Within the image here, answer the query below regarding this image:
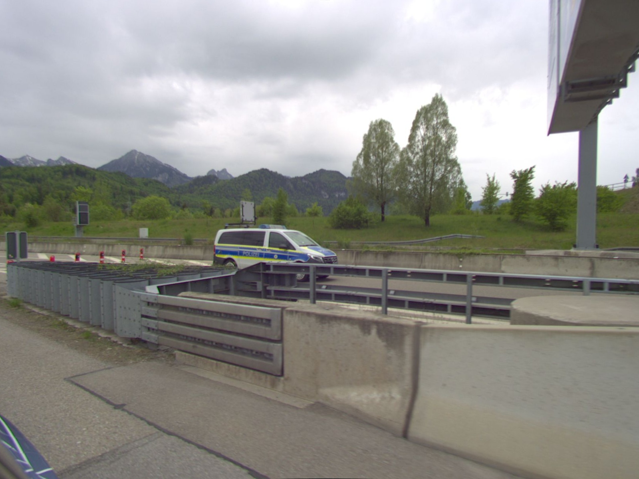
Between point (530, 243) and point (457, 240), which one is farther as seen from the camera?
point (457, 240)

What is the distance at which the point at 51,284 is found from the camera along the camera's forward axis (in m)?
8.23

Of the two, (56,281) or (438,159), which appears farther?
(438,159)

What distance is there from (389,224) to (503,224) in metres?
13.3

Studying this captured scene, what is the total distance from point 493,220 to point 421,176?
11939 millimetres

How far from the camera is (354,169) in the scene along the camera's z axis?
53794 mm

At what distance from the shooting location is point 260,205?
187ft

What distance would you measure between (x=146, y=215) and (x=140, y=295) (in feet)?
252

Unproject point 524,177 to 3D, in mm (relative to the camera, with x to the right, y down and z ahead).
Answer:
(23771, -7032, 45724)

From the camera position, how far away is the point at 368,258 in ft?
67.2

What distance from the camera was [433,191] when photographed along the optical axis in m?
43.1

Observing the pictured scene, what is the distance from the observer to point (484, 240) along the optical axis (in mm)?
36728

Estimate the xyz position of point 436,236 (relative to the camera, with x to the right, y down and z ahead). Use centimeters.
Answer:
(1232, -25, 4159)

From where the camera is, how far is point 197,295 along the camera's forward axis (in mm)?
7130

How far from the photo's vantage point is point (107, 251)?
30.0 m

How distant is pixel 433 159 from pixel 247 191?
4131cm

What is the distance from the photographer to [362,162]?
169 ft

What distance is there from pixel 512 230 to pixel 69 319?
44.7m

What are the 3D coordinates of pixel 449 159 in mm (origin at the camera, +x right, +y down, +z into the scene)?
(14228, -8508, 43202)

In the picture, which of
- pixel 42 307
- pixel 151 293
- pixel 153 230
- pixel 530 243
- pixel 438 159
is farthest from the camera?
pixel 153 230

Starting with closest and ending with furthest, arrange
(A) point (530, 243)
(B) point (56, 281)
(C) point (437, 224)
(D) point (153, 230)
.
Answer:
(B) point (56, 281) → (A) point (530, 243) → (C) point (437, 224) → (D) point (153, 230)

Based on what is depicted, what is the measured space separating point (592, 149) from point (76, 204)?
239 ft

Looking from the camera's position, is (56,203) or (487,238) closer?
(487,238)
